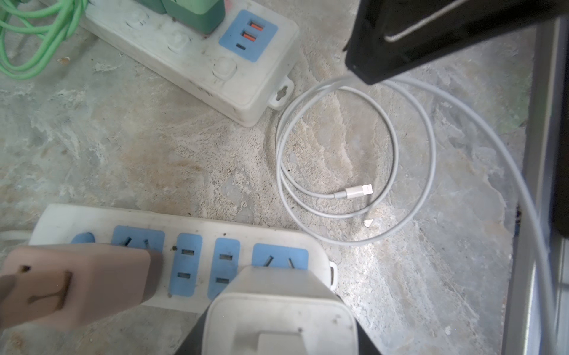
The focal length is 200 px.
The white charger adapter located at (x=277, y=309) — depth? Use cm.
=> 6.3
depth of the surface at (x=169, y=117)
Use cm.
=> 16.7
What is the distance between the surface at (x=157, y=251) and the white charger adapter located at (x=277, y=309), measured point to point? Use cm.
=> 11.0
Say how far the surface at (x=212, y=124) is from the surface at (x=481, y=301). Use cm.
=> 23.1
